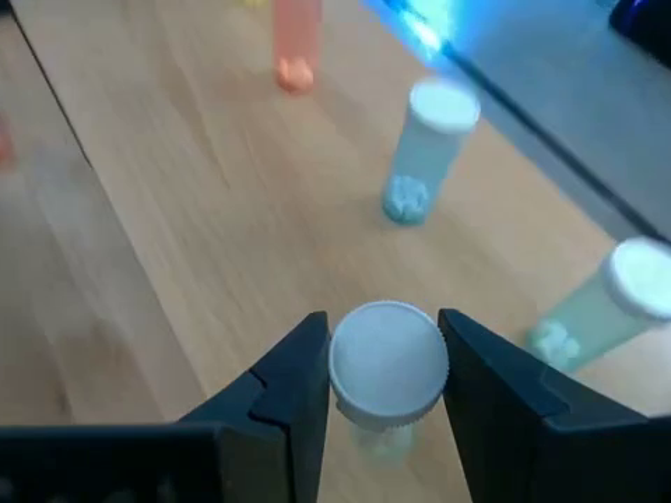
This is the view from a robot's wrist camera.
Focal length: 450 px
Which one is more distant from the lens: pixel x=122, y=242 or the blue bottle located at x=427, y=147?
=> pixel x=122, y=242
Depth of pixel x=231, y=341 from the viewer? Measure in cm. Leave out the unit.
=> 17.0
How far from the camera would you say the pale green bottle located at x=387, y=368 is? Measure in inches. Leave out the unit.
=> 3.6
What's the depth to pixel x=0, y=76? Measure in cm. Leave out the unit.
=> 43.0
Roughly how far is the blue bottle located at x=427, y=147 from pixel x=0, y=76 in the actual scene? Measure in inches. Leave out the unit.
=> 18.0
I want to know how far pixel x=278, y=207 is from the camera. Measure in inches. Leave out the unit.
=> 8.1
